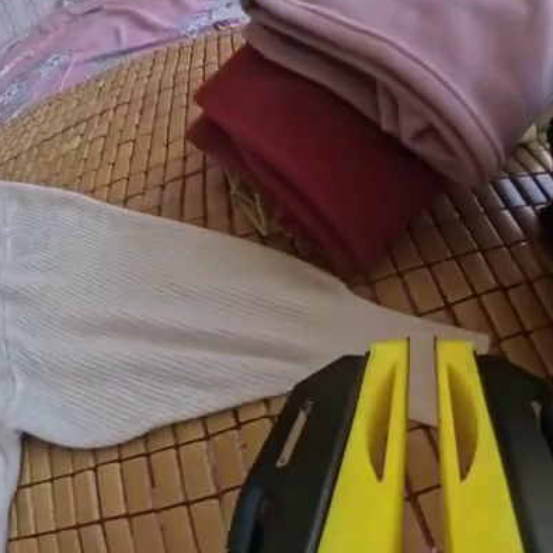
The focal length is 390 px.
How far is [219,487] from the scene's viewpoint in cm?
23.0

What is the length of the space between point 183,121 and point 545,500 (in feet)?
1.704

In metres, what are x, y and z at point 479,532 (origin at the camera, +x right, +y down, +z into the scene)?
(0.032, 0.044, 0.051)

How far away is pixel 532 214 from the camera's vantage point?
280 millimetres

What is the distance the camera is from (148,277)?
0.333 meters

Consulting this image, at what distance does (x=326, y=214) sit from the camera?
0.262 meters

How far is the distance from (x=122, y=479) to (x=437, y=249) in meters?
0.281

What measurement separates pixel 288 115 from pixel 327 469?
0.256 m

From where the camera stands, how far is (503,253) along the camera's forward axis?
0.265 m

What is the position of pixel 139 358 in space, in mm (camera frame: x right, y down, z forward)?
(-103, 56, 289)

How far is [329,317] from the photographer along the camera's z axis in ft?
0.880

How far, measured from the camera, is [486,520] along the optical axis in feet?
0.172

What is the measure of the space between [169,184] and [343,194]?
22.0 cm

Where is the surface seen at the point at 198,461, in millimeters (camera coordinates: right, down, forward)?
(-57, 114, 243)

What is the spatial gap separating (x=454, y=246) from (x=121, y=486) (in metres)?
0.296

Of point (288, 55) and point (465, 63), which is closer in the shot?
point (465, 63)

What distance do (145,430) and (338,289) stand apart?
0.165 m

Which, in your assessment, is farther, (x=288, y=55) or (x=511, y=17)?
(x=288, y=55)

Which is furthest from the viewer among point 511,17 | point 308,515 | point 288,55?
point 288,55

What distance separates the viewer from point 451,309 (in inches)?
9.85

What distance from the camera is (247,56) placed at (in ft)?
1.028

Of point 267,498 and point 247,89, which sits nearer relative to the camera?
point 267,498

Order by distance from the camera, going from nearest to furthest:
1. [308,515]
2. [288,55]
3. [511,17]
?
[308,515] → [511,17] → [288,55]
